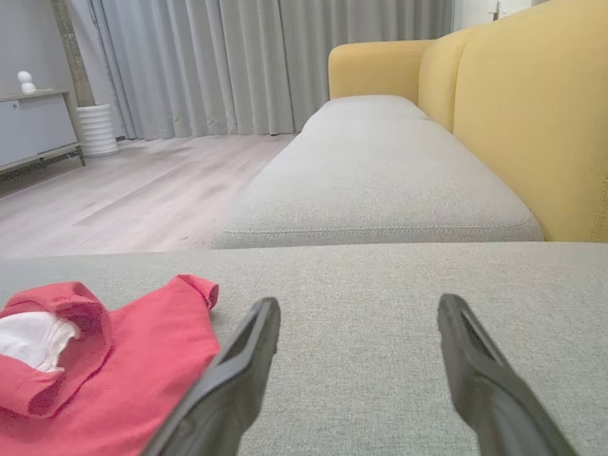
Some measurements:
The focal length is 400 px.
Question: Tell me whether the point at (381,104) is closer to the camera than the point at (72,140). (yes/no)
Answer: yes

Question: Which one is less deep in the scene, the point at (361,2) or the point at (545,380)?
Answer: the point at (545,380)

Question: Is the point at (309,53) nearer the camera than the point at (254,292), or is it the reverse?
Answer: the point at (254,292)

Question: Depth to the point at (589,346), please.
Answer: approx. 0.8 feet

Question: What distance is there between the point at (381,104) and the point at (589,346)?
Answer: approx. 6.8 feet

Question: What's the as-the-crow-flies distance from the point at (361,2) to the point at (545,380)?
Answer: approx. 12.3 feet

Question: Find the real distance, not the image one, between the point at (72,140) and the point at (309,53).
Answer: approx. 6.4 feet

